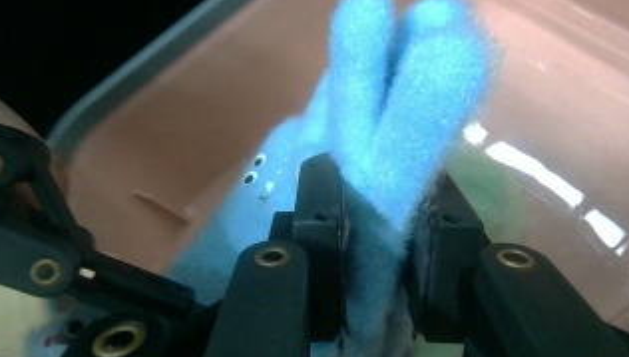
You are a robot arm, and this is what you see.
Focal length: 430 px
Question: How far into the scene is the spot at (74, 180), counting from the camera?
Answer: 19.9 cm

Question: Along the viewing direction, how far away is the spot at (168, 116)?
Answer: 21.7 cm

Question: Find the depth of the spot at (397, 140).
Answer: 7.0 cm

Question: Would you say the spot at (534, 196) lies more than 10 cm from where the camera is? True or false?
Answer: true

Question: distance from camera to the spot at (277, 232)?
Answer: 7.9 cm

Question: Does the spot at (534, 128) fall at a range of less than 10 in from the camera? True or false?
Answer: true

